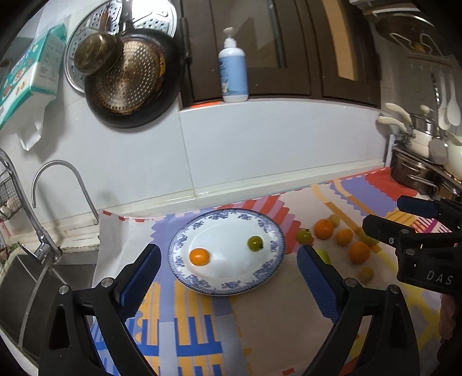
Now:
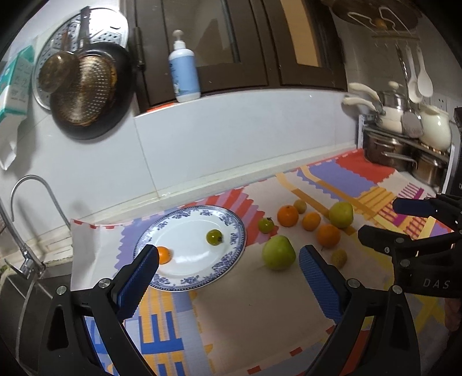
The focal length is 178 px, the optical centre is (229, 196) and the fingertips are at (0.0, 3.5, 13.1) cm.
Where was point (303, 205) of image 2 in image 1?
[337, 220]
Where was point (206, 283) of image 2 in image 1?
[249, 289]
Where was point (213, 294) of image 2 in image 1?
[254, 300]
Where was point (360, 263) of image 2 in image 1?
[383, 280]
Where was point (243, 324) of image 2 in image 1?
[281, 330]
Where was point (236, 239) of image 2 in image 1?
[276, 247]
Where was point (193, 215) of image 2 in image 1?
[231, 218]
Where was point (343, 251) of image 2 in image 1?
[371, 268]
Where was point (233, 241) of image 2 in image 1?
[273, 249]
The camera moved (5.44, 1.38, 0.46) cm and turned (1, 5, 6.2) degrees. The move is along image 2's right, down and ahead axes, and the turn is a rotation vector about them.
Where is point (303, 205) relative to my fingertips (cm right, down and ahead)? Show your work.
Same point in image 1: (337, 220)
Lens distortion: too large to triangulate
Depth by eye ≈ 33.4 cm
Right of the camera ≈ 14.9 cm
Down from the camera ≈ 1.8 cm
From the fingertips = (right, down, depth) - fingertips = (14.9, 1.8, 33.4) - (0.0, 3.5, 13.1) = (14.9, -1.7, 20.3) cm
Between the fingers? no
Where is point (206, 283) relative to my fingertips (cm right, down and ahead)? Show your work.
Same point in image 1: (249, 289)
Lens distortion: too large to triangulate
Depth by eye ≈ 22.7 cm
Right of the camera ≈ -3.1 cm
Down from the camera ≈ 12.2 cm
From the fingertips = (right, down, depth) - fingertips = (-3.1, 12.2, 22.7) - (0.0, 3.5, 13.1) = (-3.1, 8.7, 9.6) cm
Between the fingers? no
